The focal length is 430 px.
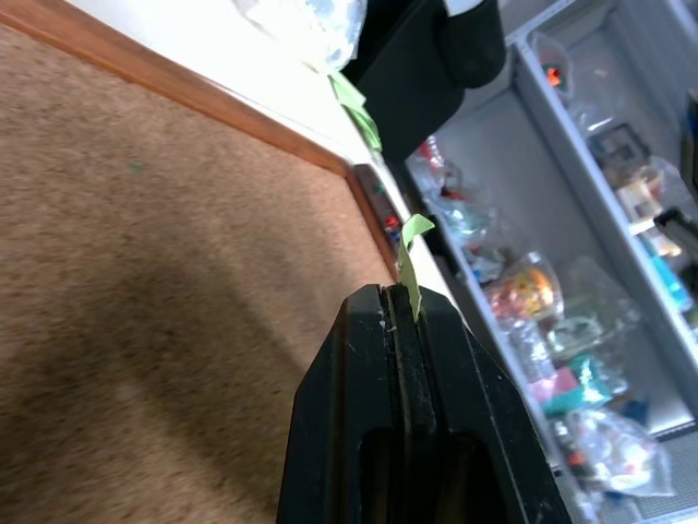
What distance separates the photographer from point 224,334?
12.8 cm

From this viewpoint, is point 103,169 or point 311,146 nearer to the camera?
point 103,169

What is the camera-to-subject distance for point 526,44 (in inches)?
45.95

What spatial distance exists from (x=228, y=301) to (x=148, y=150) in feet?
0.184

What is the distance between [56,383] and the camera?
3.14 inches

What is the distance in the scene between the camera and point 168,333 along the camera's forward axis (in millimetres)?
110

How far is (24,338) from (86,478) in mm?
28

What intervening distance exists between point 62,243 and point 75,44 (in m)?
0.071

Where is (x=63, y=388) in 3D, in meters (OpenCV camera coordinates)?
(-0.054, 0.023, 0.081)

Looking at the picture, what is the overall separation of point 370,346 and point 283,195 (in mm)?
162

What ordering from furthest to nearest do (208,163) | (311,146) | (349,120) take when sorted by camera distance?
(349,120)
(311,146)
(208,163)

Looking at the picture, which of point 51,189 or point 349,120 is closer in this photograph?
point 51,189

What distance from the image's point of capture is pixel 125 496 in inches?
3.18

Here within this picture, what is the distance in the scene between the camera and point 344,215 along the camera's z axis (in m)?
0.302

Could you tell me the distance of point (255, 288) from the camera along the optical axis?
0.156m

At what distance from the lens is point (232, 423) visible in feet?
0.372

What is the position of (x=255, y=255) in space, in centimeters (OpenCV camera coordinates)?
(-3.6, -0.3, 16.7)

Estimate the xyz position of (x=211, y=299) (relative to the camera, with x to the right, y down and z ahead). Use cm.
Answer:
(-4.2, 1.1, 13.1)

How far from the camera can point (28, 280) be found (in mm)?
84

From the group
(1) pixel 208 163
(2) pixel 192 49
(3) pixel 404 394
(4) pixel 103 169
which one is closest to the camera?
(3) pixel 404 394

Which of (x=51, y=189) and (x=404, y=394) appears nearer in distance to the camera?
(x=404, y=394)

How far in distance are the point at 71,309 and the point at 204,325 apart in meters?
0.038

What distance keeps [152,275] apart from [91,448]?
0.047m
